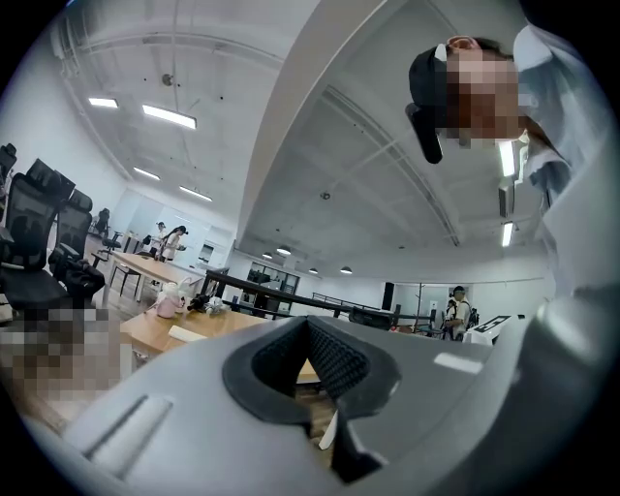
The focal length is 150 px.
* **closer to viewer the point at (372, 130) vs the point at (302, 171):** The point at (372, 130).
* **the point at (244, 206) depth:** 2.47 metres.
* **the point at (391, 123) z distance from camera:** 1.52 metres.
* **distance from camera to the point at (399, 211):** 3.44 metres.
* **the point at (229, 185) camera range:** 4.56 metres.
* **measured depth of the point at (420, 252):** 4.82 metres.
